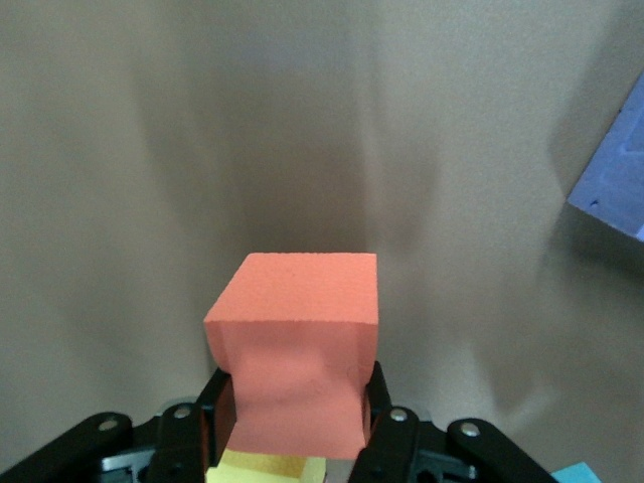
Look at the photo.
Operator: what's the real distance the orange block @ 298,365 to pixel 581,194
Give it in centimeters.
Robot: Straight-line distance, the orange block @ 298,365 to pixel 581,194: 13.8 cm.
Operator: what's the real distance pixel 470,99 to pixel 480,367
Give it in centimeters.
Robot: Straight-line distance, pixel 470,99 to pixel 480,367: 13.7 cm.
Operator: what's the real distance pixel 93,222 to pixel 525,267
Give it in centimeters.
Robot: Straight-line distance, pixel 93,222 to pixel 525,267: 24.0 cm.
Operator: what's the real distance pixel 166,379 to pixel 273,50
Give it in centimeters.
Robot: Straight-line distance, pixel 166,379 to pixel 273,50: 21.3 cm.
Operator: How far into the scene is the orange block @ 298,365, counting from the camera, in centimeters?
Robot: The range from the camera to the orange block @ 298,365 is 13.2 cm.
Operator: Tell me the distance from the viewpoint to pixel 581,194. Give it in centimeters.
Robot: The distance between the camera and pixel 581,194 comes out to 16.5 cm.
